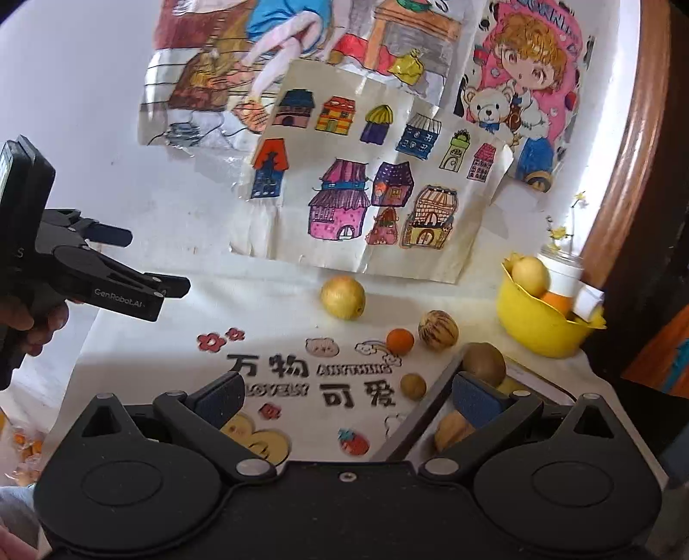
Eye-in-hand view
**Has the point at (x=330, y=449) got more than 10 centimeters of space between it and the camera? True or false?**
true

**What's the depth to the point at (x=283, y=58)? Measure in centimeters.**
28.8 centimeters or so.

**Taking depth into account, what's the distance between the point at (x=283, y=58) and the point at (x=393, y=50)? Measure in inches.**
Close to 5.2 inches.

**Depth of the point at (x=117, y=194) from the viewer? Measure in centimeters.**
32.0 centimeters or so.

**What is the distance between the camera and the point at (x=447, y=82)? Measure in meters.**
Roughly 0.343 meters.

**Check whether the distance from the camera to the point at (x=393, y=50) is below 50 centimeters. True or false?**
true

